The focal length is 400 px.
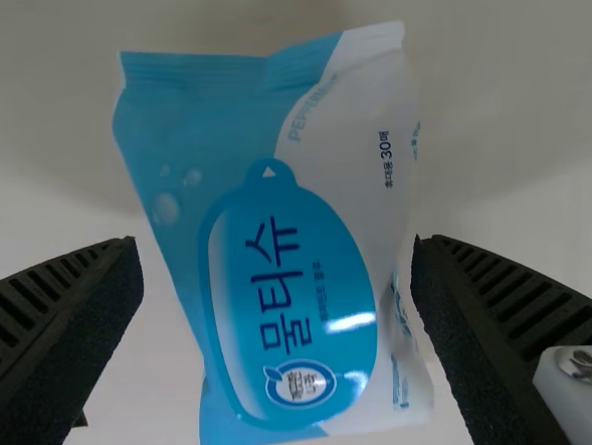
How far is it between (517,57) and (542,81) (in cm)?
1.3

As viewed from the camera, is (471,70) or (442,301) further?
(471,70)

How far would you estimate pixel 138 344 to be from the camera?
0.178m

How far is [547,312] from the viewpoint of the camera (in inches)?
3.08

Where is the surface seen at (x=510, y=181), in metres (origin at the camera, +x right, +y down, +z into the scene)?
(0.085, -0.016, 0.154)

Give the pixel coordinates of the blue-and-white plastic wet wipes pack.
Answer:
[305,253]

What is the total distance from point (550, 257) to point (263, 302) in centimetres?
13.0

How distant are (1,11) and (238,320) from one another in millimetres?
137

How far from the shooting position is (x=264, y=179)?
4.14 inches

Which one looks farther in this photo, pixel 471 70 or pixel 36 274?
pixel 471 70

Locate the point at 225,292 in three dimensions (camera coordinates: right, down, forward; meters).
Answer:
(-0.019, 0.019, 0.106)

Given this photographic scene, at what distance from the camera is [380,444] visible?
0.631ft

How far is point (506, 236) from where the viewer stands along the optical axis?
0.527 ft

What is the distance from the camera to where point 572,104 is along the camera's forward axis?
0.145 meters

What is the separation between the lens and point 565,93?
144 mm

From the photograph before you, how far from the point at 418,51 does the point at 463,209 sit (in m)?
0.064

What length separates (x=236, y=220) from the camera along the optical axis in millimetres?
105
